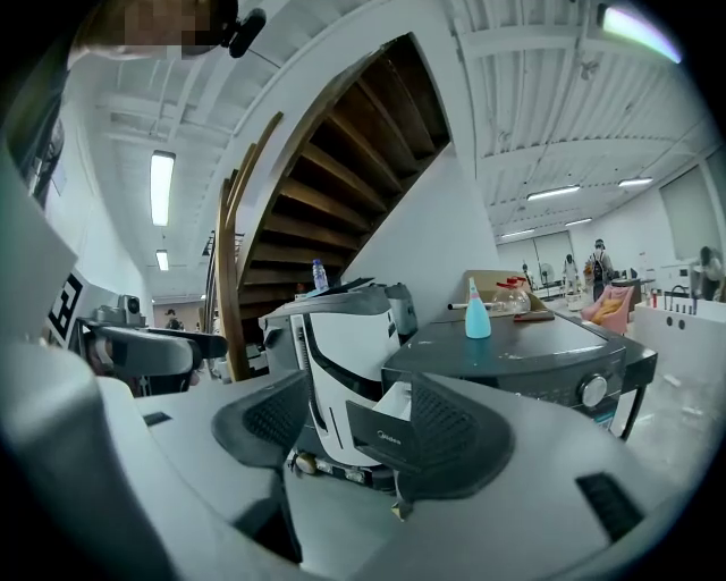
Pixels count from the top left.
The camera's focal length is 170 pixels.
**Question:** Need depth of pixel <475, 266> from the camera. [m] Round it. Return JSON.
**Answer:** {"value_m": 1.6}

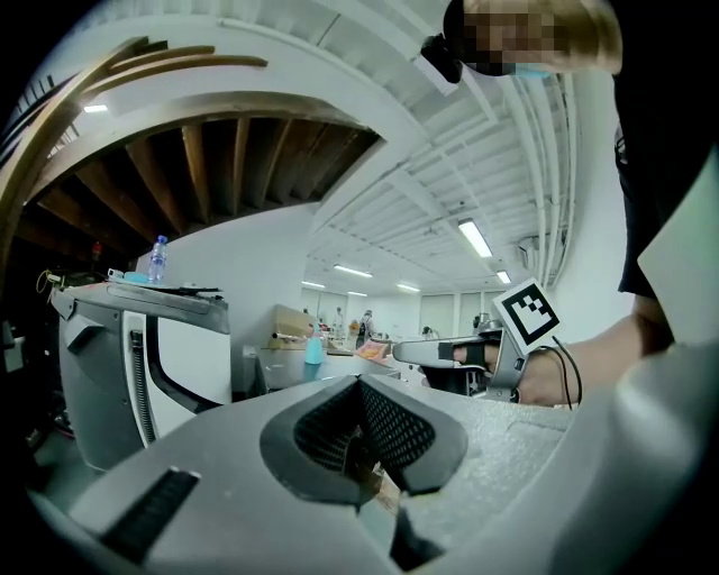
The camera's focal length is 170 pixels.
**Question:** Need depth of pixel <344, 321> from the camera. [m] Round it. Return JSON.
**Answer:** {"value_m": 5.3}

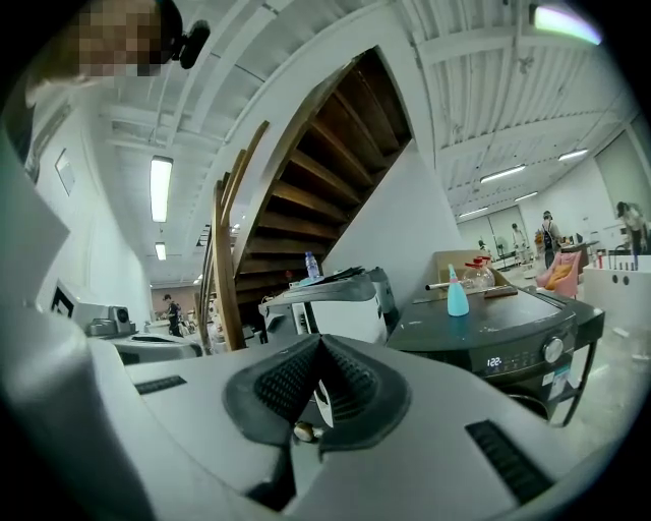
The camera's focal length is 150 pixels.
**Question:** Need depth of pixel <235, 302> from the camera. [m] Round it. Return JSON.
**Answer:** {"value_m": 1.3}

